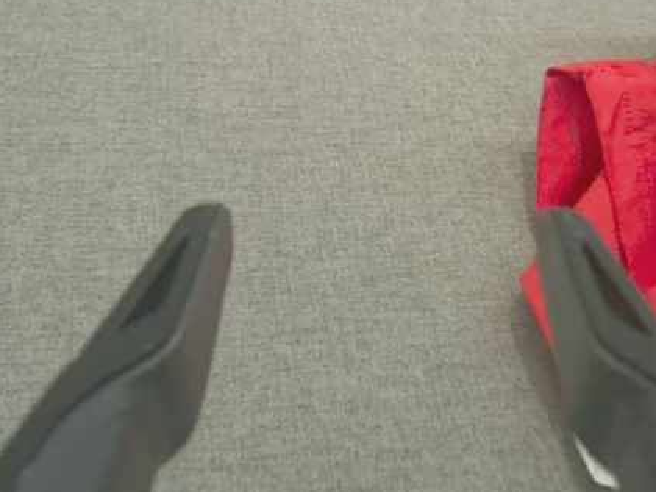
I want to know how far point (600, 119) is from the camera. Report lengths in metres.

0.212

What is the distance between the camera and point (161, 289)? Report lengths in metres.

0.091

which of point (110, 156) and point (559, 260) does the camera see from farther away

point (110, 156)

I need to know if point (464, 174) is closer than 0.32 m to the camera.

Yes

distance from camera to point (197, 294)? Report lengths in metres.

0.089

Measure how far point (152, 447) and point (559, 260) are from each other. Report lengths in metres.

0.053

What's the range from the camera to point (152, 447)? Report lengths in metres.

0.081

